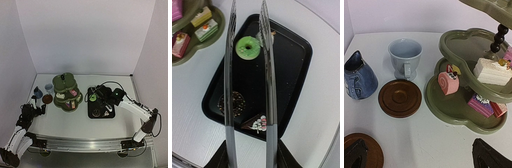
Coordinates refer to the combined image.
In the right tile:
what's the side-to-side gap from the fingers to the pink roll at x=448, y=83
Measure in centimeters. 7.0 centimeters to the right
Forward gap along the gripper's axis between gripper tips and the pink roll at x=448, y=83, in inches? 8.6 inches
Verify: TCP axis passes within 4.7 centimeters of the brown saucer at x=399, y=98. No
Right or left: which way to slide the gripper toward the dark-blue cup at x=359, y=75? Left
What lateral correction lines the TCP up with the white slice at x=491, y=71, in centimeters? 11.5 centimeters to the right
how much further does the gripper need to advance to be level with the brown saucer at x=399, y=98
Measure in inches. 8.0 inches
